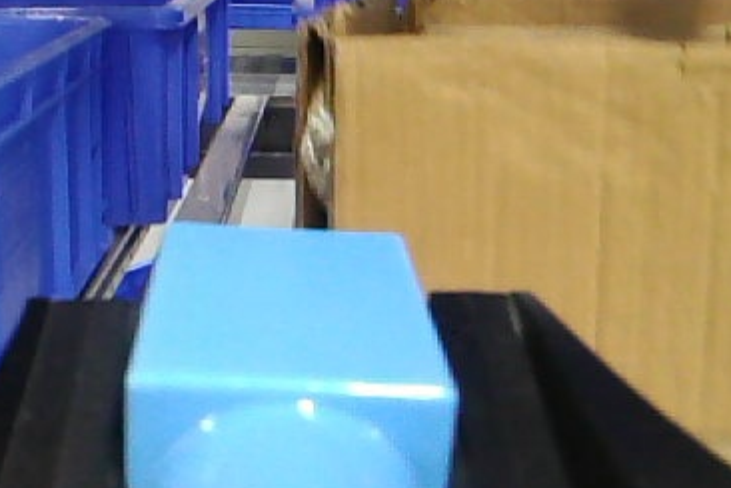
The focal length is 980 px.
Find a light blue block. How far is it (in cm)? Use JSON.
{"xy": [290, 393], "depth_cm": 8.9}
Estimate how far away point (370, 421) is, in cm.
8.9
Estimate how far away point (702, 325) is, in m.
0.394
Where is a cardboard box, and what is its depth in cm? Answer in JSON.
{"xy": [682, 161], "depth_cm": 38.5}
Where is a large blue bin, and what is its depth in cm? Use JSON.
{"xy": [152, 71], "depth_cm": 73.7}
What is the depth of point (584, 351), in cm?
10.1
